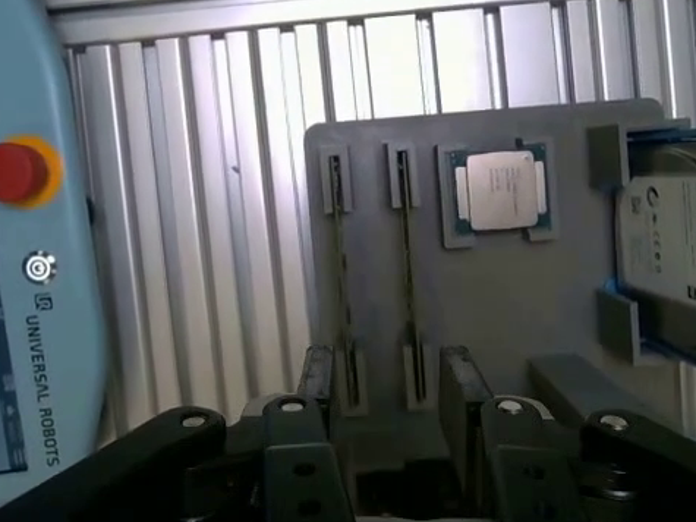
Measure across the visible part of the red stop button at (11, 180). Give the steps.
Physical size ≈ 2.9 cm
Endpoints: (11, 142), (11, 203)
Size in pixels = 203 - 142 = 61 px
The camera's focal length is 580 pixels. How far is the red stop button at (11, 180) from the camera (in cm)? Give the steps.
Distance = focal length · physical size / size in pixels = 580 · 2.9 / 61 = 27.6 cm
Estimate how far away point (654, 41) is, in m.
0.338
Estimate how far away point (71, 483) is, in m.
0.080
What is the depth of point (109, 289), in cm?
33.5
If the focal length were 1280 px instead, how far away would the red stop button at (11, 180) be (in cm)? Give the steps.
Distance = focal length · physical size / size in pixels = 1280 · 2.9 / 61 = 60.9 cm
